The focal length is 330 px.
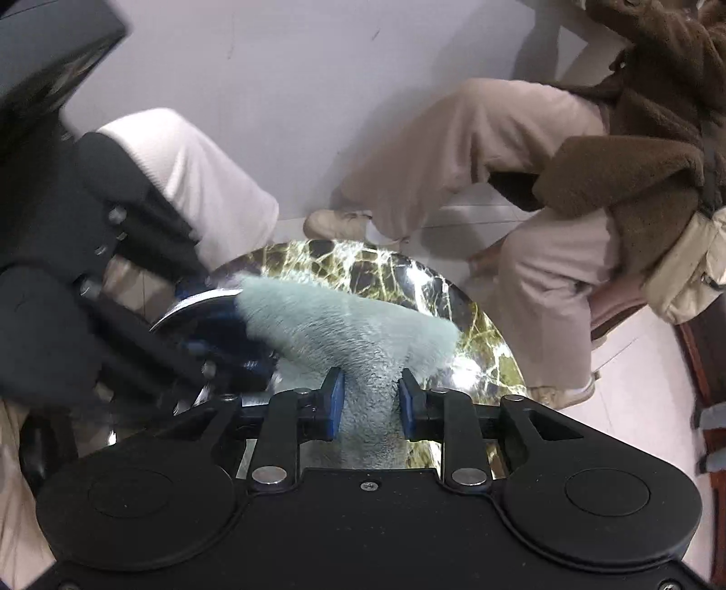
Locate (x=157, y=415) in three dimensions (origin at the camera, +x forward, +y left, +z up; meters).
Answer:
(0.102, 0.077, -0.042)

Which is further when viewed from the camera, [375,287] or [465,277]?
[465,277]

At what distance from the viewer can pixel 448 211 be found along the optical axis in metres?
1.074

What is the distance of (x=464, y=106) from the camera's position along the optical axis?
1.664 feet

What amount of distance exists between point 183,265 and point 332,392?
0.097 meters

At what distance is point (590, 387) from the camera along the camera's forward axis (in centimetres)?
69.4

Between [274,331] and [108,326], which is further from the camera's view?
[274,331]

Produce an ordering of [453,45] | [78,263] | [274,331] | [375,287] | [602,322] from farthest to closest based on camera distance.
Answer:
[602,322], [453,45], [375,287], [274,331], [78,263]

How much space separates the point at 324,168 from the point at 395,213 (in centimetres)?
20.0

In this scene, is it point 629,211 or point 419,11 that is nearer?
point 629,211

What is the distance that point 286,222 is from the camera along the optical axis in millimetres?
902

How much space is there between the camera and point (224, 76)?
0.463 metres

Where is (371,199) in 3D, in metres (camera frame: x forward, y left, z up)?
(0.771, -0.003, 0.232)

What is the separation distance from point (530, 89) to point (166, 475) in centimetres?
66.8

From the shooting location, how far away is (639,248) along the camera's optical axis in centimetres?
39.2

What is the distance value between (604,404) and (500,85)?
0.946 meters

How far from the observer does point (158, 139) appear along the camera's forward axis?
29.5cm

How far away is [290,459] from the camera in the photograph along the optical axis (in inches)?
2.43

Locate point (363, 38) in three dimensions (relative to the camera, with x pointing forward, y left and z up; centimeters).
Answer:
(47.9, 1.3, 46.1)

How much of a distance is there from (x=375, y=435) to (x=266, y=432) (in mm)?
69

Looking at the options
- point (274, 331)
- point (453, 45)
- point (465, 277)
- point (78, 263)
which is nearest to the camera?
point (78, 263)

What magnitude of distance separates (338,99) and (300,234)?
0.400 metres

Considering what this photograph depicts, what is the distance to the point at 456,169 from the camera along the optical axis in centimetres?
60.4
